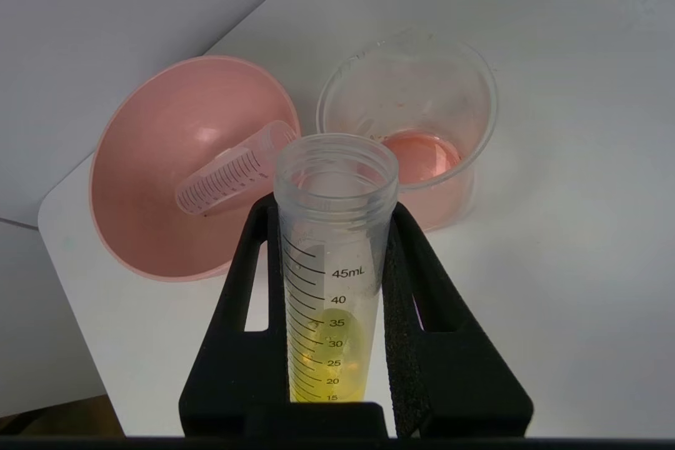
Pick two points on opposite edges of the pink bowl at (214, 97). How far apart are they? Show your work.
Actual span ≈ 14.9 cm
Edge pixels: (129, 267), (240, 60)
Apparent span = √((240 − 129)² + (267 − 60)²) = 235 px
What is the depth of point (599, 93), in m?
0.26
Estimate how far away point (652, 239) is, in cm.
23.2
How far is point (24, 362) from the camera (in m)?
0.59
